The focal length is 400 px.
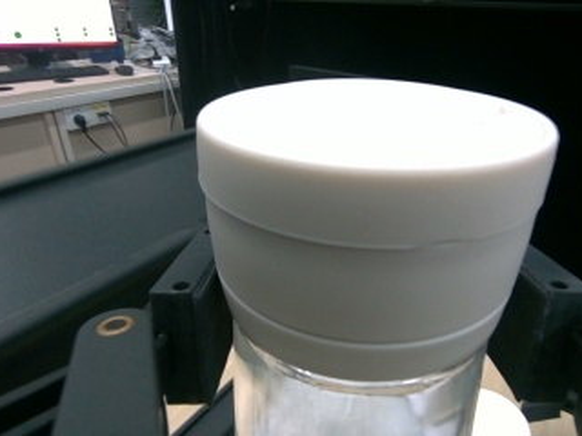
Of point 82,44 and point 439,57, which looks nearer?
point 439,57

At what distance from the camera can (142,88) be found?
1666 mm

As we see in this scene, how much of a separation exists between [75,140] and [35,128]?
0.14 m

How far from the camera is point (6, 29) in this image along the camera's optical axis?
1566 mm

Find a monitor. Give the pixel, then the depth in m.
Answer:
[48,22], 1.633 m

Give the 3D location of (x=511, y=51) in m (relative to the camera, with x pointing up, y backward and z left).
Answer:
(0.406, -0.920, -0.539)

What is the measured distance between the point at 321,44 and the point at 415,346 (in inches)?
52.65

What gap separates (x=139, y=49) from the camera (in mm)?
1888

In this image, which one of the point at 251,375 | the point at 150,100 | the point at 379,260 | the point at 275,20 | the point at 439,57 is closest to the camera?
the point at 379,260

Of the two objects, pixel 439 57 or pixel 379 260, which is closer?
pixel 379 260

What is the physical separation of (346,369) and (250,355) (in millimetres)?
19

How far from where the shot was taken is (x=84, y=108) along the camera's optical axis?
1.51 m

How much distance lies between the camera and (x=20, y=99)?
53.34 inches

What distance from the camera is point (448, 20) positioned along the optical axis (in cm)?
100.2

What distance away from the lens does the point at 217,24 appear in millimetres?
1365

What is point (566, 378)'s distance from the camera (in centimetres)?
7.1

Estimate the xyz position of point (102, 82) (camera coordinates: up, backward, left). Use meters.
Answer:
(0.520, -1.567, 0.718)

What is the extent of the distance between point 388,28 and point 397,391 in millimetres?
1220
